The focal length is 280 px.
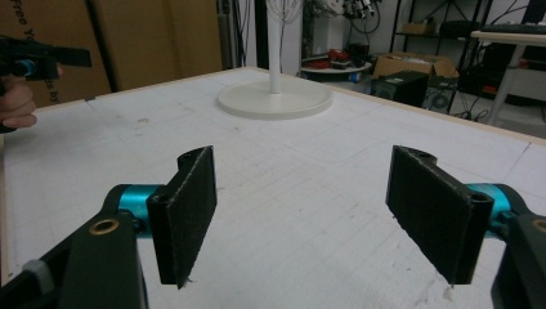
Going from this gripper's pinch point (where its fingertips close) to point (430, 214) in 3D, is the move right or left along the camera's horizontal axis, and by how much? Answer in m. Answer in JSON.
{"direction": "right", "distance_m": 0.038}

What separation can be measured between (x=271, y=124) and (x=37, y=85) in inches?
69.89

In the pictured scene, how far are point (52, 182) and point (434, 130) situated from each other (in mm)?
468

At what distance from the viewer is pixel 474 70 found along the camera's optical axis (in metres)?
2.498

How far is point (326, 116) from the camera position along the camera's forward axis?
436 mm

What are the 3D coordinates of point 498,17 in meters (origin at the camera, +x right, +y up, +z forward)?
(2.017, 1.221, 2.483)

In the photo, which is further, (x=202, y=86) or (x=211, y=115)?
(x=202, y=86)

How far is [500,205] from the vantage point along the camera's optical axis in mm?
72

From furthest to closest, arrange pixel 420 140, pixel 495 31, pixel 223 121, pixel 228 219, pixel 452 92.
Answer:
pixel 452 92, pixel 495 31, pixel 223 121, pixel 420 140, pixel 228 219

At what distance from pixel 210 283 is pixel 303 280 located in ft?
0.204

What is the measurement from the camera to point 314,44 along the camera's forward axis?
312.7cm

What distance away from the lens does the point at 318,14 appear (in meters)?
2.871

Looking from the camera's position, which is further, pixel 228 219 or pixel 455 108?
pixel 455 108

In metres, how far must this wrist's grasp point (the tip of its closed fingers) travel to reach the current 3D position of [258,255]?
0.118

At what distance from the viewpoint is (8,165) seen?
331 mm

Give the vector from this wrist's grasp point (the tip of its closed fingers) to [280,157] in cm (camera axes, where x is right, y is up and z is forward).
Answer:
(-0.1, 0.2, 21.6)

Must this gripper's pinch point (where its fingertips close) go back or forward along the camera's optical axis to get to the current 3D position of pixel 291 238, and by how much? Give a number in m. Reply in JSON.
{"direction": "forward", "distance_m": 0.107}

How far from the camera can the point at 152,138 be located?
1.250ft

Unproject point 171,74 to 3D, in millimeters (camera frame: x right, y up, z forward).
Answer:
(-699, 554, 1932)

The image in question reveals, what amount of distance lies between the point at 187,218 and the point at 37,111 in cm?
57.2

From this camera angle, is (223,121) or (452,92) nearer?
(223,121)

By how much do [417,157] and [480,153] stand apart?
305 mm

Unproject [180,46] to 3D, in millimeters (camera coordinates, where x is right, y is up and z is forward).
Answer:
(-627, 729, 1900)

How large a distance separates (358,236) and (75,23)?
1.950m

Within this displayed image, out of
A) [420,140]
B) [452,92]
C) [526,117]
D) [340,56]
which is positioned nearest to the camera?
[420,140]

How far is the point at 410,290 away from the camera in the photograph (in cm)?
17.9

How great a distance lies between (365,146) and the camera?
0.349m
